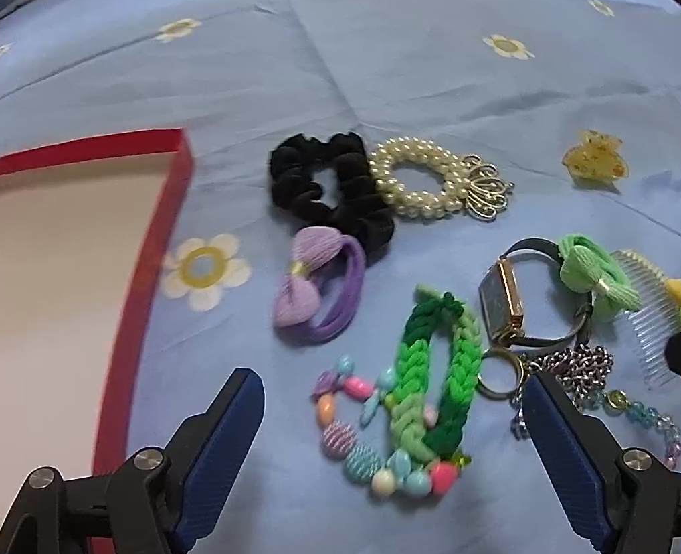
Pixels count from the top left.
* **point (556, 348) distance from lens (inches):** 6.9
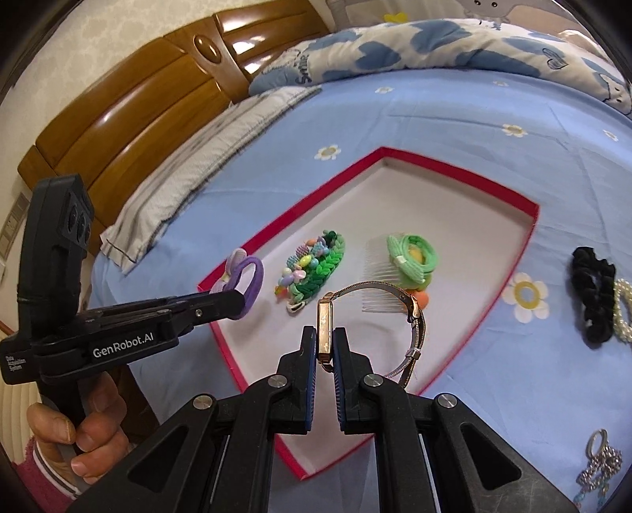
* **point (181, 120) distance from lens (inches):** 26.9
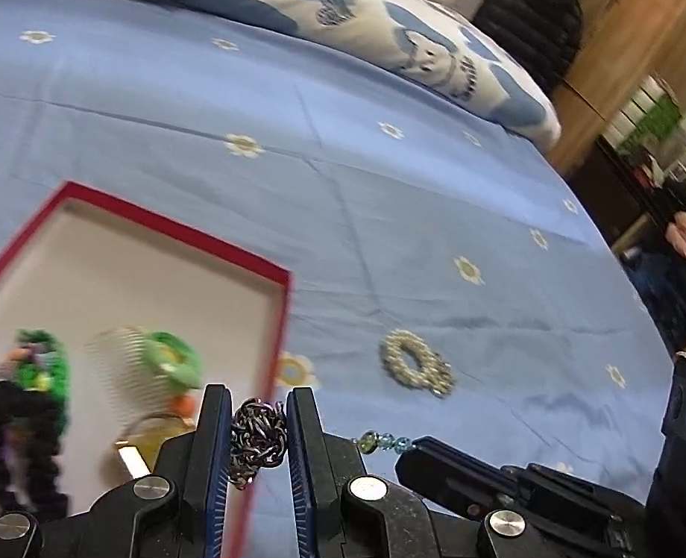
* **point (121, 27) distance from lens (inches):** 23.4
